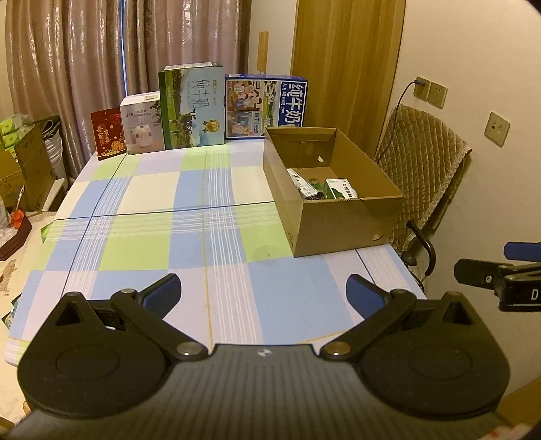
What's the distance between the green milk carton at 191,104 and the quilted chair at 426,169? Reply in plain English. About 34.0 inches apart.
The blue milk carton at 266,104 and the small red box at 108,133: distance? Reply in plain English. I get 21.8 inches.
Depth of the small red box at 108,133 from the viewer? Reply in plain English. I'd estimate 27.5 inches.
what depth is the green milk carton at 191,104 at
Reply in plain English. Its depth is about 28.4 inches.
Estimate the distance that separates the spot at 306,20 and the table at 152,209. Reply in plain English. Estimated: 32.5 inches.
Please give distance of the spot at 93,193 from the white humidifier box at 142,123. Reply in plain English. Roughly 10.9 inches in a straight line.
